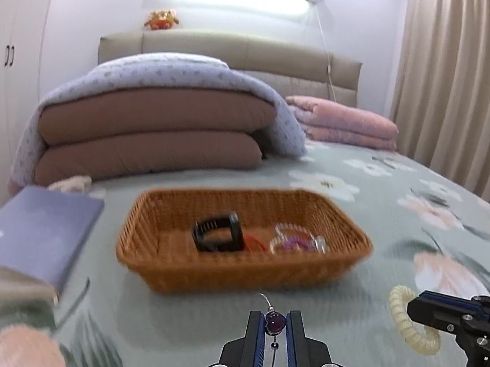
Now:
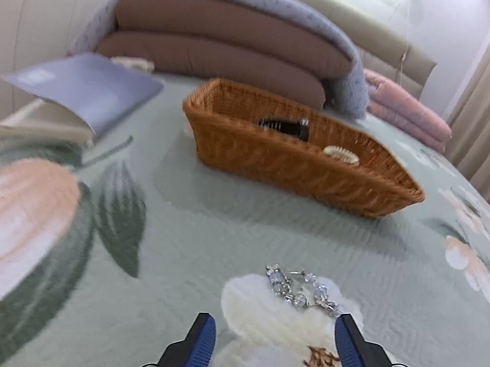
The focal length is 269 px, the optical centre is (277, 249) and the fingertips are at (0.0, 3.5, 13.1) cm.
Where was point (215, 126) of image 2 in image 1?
[150, 270]
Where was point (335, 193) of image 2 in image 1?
[283, 280]
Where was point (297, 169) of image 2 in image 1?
[238, 277]
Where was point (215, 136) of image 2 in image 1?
[155, 276]
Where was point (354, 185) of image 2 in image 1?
[297, 269]
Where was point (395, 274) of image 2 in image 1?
[362, 338]
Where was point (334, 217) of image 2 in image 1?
[289, 302]
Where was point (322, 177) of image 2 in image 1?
[264, 274]
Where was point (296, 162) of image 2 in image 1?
[233, 274]
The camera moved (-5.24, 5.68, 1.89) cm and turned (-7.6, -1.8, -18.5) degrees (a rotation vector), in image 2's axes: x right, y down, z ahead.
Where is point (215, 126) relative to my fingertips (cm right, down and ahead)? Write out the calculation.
Same point in image 1: (150, 270)
Lens distortion: too large to triangulate
Depth ≈ 20.7 cm
Right of the camera ≈ -5.3 cm
Down from the camera ≈ -10.5 cm
Offset = (right, down, depth) - fingertips = (-5.3, -10.5, 20.7) - (0.0, 3.5, 13.1) = (-5.3, -14.0, 7.6) cm
Would the fingertips close on that exact spot? no
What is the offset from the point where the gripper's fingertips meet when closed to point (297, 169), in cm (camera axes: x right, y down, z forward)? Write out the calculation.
Same point in image 1: (238, 277)
Lens distortion: small
With the camera's turn undone = (238, 277) rotated by (7.6, 1.8, 18.5) degrees = (245, 229)
Parallax in y = 229 - 169 = 60 px
Pixels from centre = 229 - 249 = -20 px
Depth = (focal length × move down - pixels from centre × move ahead) / parallax = (269 × 5.68 - (-20) × 1.89) / 60 = (1527.92 - (-37.8)) / 60 = 1565.72 / 60 = 26.1 cm
Right of the camera ≈ 2.0 cm
Down from the camera ≈ -8.1 cm
Offset = (right, down, depth) - fingertips = (2.0, -8.1, 26.1) - (0.0, 3.5, 13.1) = (2.0, -11.6, 13.0) cm
Would the fingertips close on that exact spot? no
